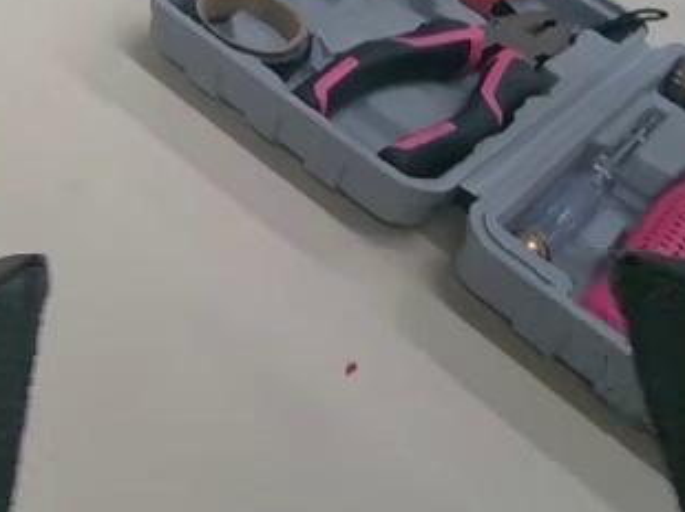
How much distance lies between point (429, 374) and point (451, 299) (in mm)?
29

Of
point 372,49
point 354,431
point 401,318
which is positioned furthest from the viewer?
point 372,49

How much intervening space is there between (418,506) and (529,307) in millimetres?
64

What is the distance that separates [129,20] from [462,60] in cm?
11.8

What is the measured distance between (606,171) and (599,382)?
0.091 meters

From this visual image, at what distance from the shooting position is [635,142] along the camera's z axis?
1.024ft

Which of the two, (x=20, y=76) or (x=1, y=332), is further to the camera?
(x=20, y=76)

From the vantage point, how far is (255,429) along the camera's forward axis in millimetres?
192

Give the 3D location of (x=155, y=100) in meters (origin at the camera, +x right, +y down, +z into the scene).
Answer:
(-0.056, -0.046, 0.256)

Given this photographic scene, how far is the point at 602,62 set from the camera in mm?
342

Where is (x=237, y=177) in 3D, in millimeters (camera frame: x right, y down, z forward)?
(-30, -22, 245)

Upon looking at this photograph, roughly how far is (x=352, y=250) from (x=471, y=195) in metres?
0.038

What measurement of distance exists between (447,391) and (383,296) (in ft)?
0.100

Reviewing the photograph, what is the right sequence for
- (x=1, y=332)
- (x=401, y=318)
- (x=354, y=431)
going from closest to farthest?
(x=1, y=332)
(x=354, y=431)
(x=401, y=318)

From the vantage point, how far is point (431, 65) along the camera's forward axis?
0.303 meters

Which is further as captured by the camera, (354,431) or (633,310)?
(354,431)

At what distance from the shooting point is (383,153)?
0.811 feet

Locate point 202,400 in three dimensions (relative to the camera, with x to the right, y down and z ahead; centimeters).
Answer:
(-3.1, 3.2, 19.2)

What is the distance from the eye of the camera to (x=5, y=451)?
0.085m

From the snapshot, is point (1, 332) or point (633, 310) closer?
point (1, 332)

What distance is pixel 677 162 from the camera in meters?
0.310

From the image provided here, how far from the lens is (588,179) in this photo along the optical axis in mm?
284

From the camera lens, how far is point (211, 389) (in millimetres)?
195
